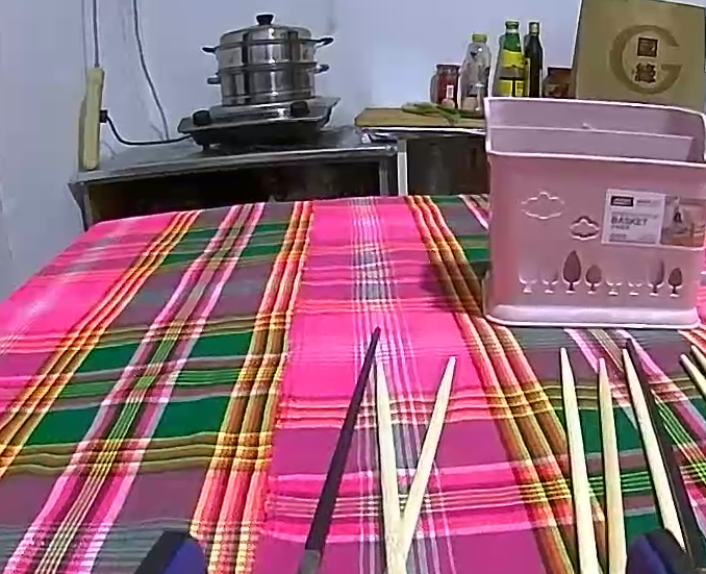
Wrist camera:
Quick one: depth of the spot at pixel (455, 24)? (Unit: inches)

65

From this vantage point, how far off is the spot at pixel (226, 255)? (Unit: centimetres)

58

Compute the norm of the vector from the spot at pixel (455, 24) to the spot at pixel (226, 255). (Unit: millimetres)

1337

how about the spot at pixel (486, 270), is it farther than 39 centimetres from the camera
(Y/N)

Y

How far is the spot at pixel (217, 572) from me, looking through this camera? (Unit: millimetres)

210

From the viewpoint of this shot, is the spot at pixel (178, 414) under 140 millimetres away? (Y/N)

N

